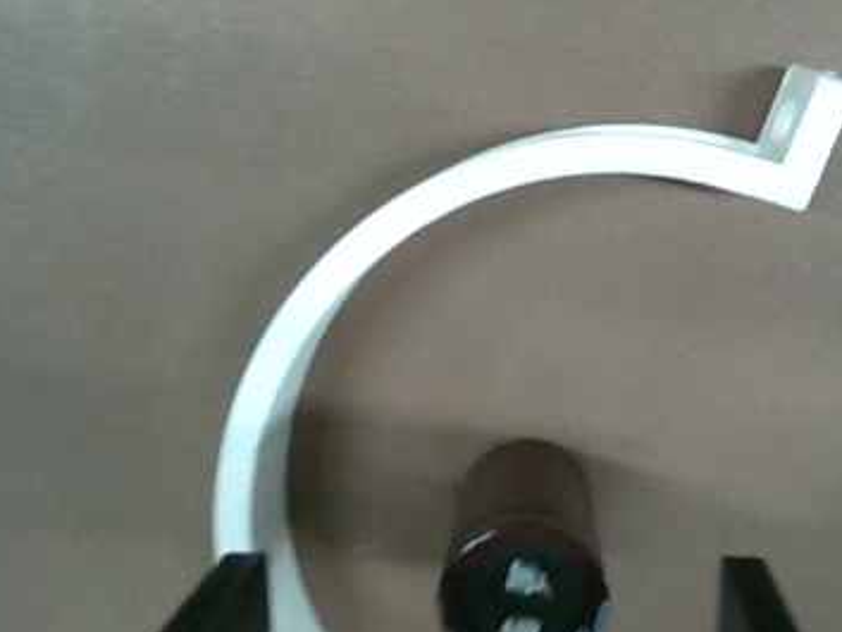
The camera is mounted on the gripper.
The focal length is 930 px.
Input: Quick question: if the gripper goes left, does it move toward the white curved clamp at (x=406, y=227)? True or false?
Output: true
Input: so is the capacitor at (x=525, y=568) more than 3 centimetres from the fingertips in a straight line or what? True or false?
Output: false
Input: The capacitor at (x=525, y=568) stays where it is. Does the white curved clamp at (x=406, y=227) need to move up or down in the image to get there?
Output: down
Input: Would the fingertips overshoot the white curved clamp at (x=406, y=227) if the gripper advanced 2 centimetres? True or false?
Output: true
